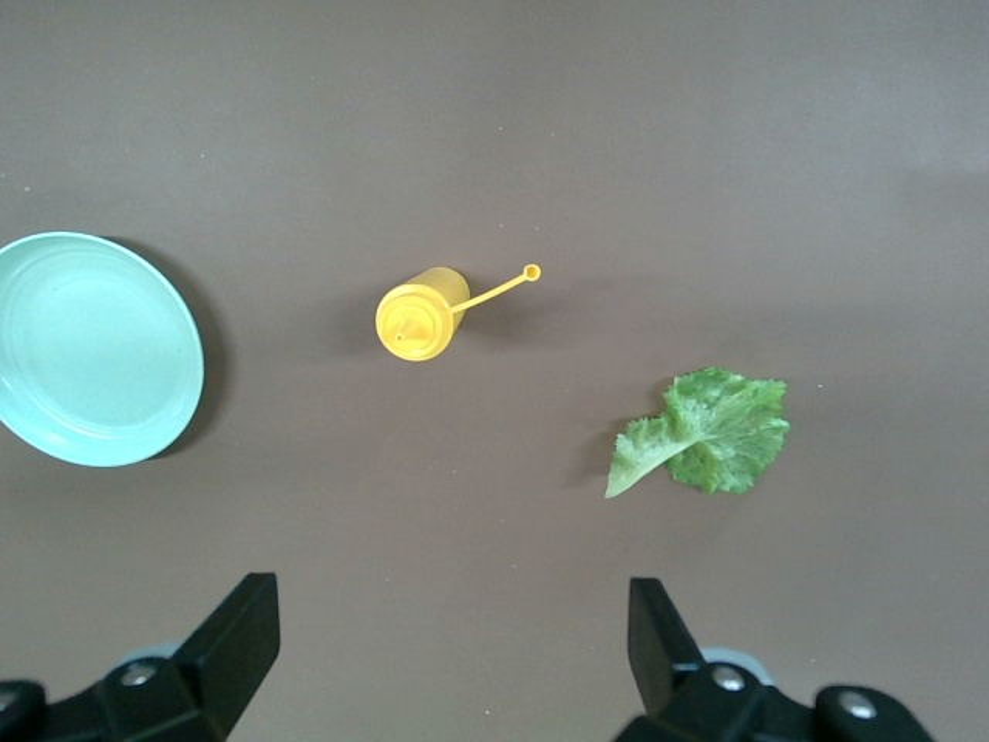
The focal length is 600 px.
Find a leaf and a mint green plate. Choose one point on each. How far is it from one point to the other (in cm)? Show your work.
Leaf: at (716, 439), depth ≈ 50.2 cm
Mint green plate: at (101, 348), depth ≈ 50.5 cm
Offset across the image ≈ 52.7 cm
Depth offset = 50.5 − 50.2 = 0.3 cm
Straight-line distance = √(offset across the image² + depth offset²) = √(52.7² + 0.3²) = 52.7 cm
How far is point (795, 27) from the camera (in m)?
0.441
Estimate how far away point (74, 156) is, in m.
0.472
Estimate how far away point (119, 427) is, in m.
0.521
